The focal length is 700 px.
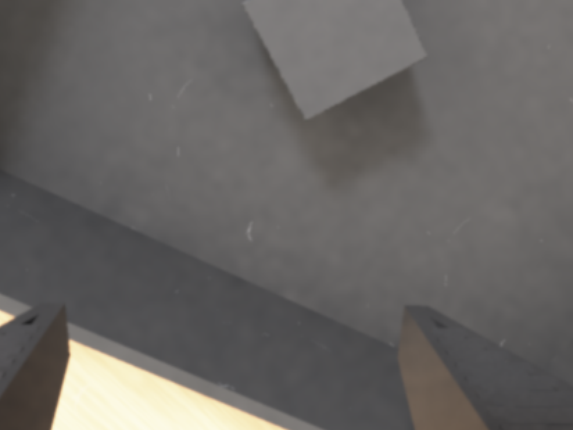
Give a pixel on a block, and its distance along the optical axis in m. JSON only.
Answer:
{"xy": [333, 20], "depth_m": 0.197}

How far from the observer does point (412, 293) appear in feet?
0.929

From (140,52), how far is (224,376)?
0.366 feet

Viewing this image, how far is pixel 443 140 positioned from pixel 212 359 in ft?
0.369

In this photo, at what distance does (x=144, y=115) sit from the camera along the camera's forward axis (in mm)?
246

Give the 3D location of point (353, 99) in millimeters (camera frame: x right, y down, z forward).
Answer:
(23, -40, 248)

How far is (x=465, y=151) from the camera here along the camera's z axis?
25.9 cm

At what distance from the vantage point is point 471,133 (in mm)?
256

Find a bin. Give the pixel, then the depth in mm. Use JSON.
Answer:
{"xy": [183, 162], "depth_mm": 255}

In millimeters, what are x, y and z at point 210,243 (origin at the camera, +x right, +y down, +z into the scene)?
(-29, 11, 269)

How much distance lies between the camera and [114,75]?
0.785 ft

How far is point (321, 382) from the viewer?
244 mm

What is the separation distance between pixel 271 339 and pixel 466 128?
10.2cm

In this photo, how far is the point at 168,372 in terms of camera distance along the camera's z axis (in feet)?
0.688

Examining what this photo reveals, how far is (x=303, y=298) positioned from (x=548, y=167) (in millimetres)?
103

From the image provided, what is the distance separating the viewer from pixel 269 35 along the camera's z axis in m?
0.198
